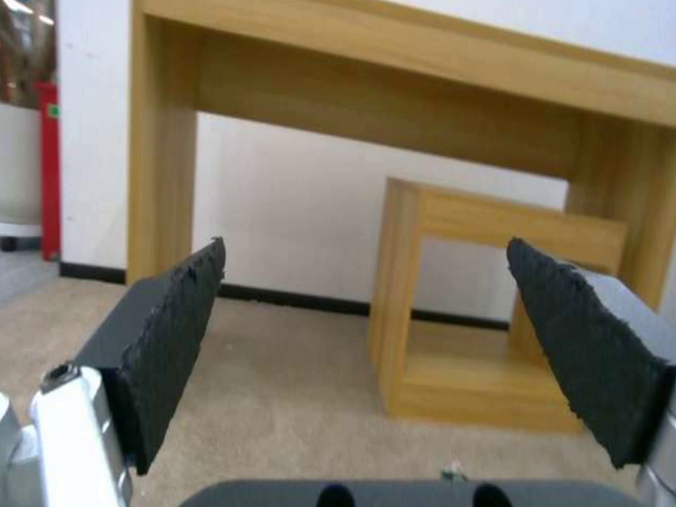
**Check which of the point at (x=211, y=344) and the point at (x=23, y=231) is farther from the camera.**
The point at (x=23, y=231).

**In this image, which is closer: the point at (x=369, y=240) or the point at (x=605, y=475)?**
The point at (x=605, y=475).

**Taking 600 mm as the threshold, is the point at (x=147, y=218) beyond it from the camera?**
Yes.

**Who's farther from the camera here, the point at (x=210, y=349) or the point at (x=545, y=223)?**
The point at (x=210, y=349).

